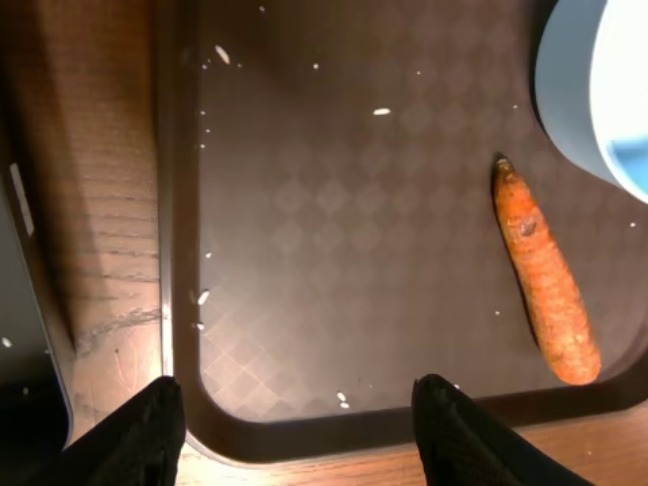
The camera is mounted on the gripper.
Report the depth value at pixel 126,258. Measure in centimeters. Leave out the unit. 17.0
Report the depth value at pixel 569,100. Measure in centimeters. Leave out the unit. 18.1
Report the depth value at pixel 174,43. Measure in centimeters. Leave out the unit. 15.3
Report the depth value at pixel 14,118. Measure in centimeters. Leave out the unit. 14.5
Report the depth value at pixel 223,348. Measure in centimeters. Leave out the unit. 19.3
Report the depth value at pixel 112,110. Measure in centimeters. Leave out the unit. 15.4
